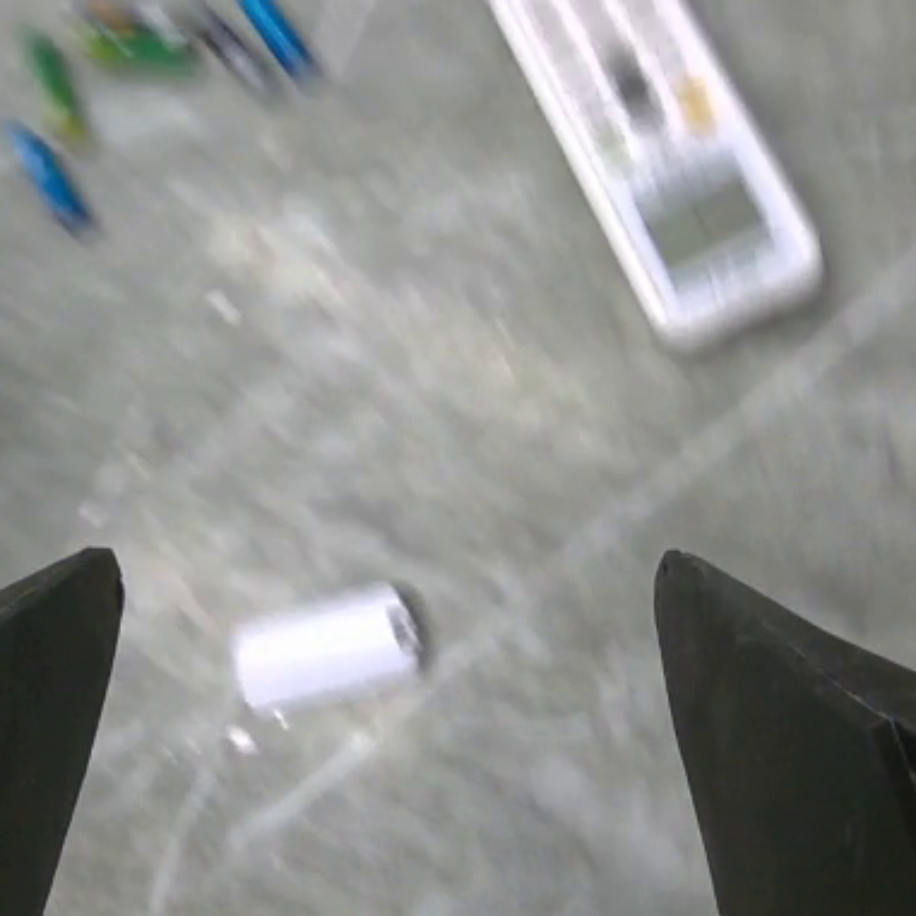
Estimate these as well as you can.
Quick one: is the cover plate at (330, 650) leftward of the tool tip? -> yes
Question for the scene: gripper goes 3 cm ahead in its facing direction — is the cover plate still beyond it? -> yes
Sideways adjustment for the batteries? -> 12.7 cm to the left
How far forward of the tool tip is the batteries, along the tool axis? -> about 21.0 cm
